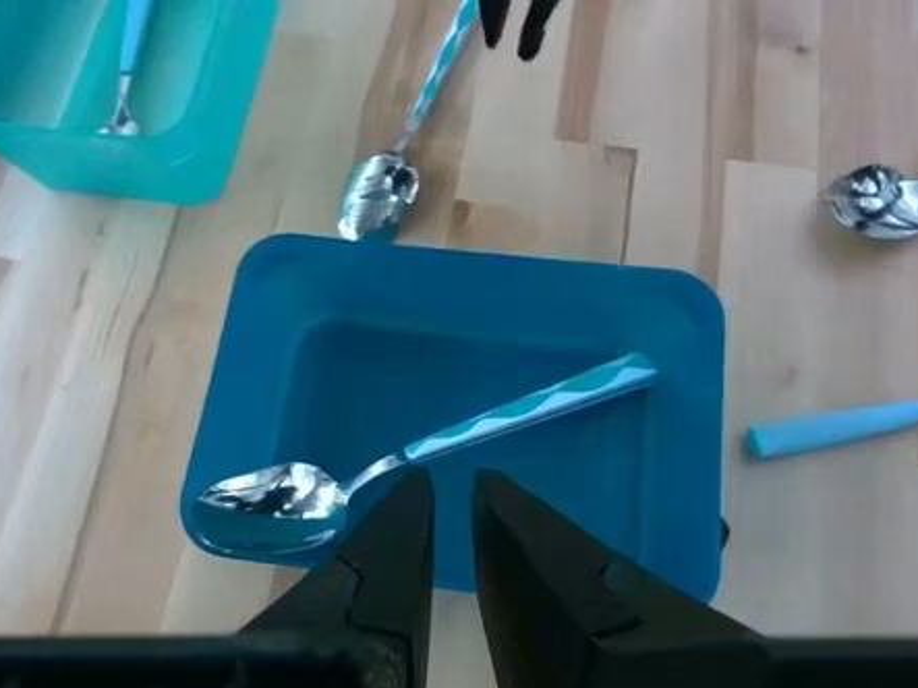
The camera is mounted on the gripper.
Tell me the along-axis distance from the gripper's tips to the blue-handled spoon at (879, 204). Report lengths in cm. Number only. 21.8
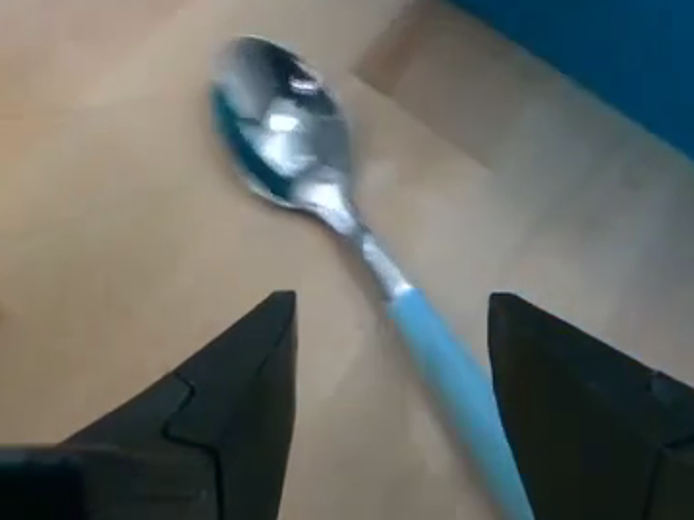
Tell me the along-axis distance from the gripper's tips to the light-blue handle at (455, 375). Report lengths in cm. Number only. 1.7
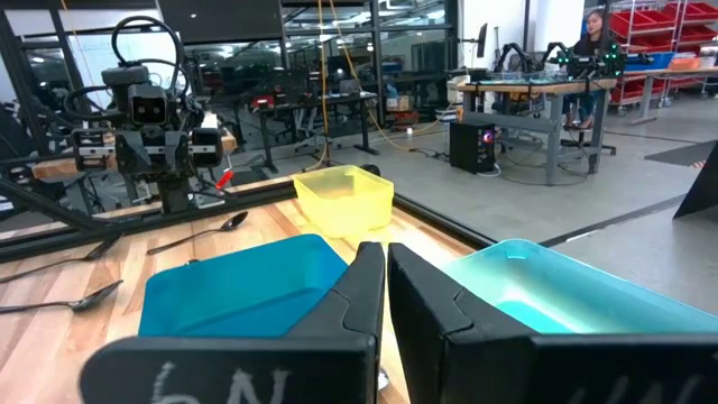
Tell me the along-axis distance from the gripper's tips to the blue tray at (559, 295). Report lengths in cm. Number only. 20.0
